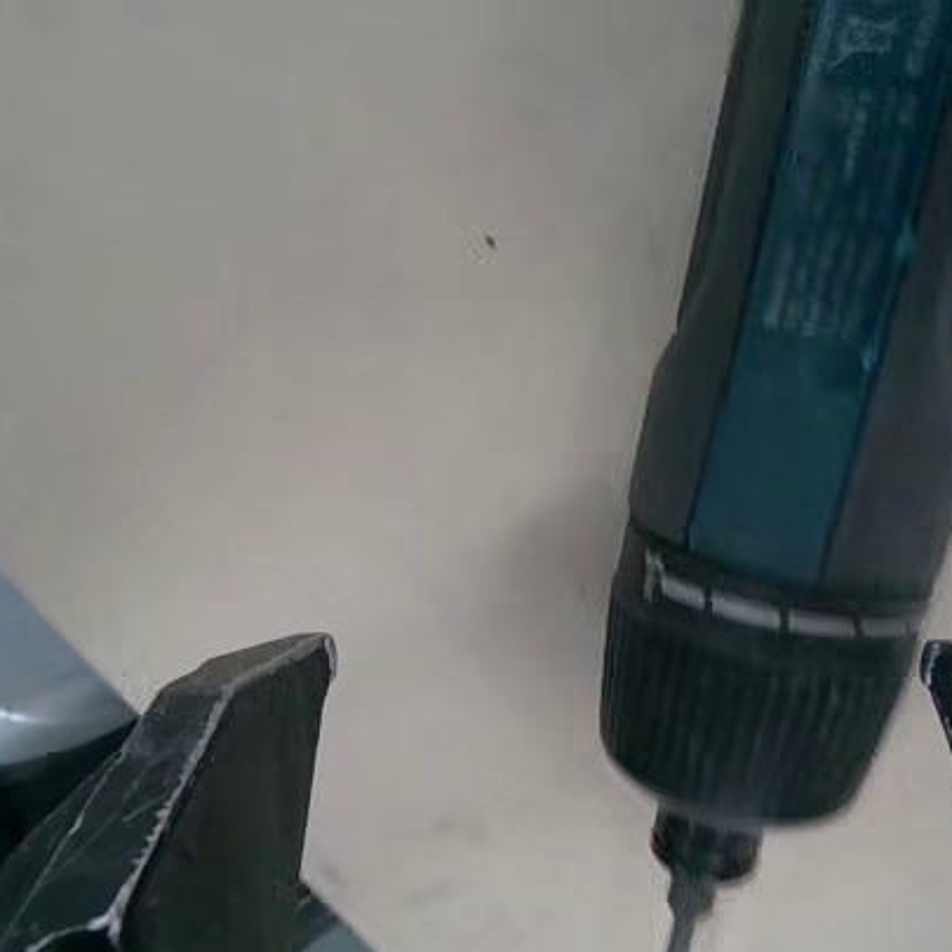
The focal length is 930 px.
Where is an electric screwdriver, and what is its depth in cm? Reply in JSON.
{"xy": [885, 135], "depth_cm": 9.1}
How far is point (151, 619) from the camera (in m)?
0.150
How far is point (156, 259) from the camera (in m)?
0.133
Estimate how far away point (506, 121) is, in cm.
12.1
